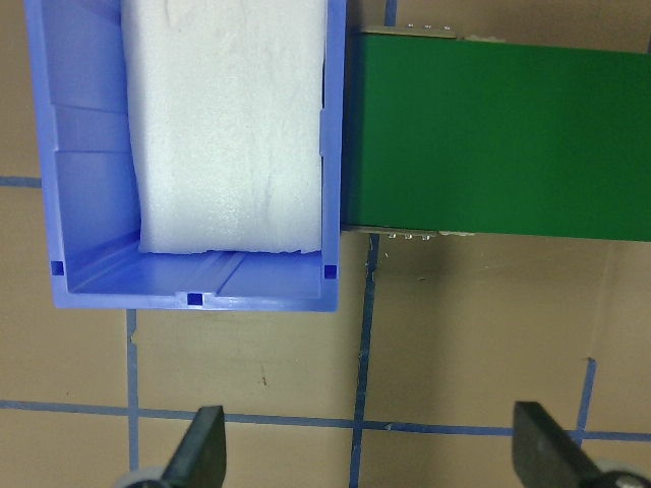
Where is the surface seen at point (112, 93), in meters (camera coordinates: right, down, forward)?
(-0.178, -0.126, 0.388)

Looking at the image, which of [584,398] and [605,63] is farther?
[584,398]

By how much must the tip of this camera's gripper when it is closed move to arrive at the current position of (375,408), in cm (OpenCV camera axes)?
(3.8, 11.6, 34.4)

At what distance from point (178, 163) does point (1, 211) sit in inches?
7.74

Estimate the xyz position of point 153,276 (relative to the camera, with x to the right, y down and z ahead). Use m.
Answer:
(-0.141, 0.024, 0.379)

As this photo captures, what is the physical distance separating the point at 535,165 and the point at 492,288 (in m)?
0.145

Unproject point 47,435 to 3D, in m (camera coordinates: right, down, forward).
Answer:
(-0.305, 0.206, 0.510)

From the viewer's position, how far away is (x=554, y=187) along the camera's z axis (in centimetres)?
38.5

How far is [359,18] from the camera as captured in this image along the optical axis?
42.6 centimetres

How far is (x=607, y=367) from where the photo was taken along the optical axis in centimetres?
49.7

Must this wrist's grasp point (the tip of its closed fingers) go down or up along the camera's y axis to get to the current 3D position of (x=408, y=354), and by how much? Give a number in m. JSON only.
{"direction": "down", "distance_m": 0.056}

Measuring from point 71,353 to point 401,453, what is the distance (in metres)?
0.366

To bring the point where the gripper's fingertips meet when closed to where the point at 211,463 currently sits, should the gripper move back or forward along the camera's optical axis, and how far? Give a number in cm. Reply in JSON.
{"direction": "back", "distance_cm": 3.0}

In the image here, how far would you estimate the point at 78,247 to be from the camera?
34.5cm

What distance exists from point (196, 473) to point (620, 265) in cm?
48.6

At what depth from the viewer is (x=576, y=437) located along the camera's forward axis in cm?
51.3

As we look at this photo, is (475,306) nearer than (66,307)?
No

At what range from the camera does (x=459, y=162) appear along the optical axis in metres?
0.381

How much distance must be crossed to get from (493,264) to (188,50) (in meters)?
0.347

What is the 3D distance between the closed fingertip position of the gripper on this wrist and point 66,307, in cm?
26.4

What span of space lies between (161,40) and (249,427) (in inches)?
15.34

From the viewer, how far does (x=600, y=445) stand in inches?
20.29

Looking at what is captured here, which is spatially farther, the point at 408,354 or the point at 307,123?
the point at 408,354

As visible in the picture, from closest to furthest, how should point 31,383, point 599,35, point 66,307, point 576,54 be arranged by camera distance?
point 66,307 → point 576,54 → point 599,35 → point 31,383

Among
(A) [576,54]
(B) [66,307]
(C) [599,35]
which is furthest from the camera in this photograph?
(C) [599,35]

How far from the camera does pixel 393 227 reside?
390mm

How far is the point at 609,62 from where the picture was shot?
367mm
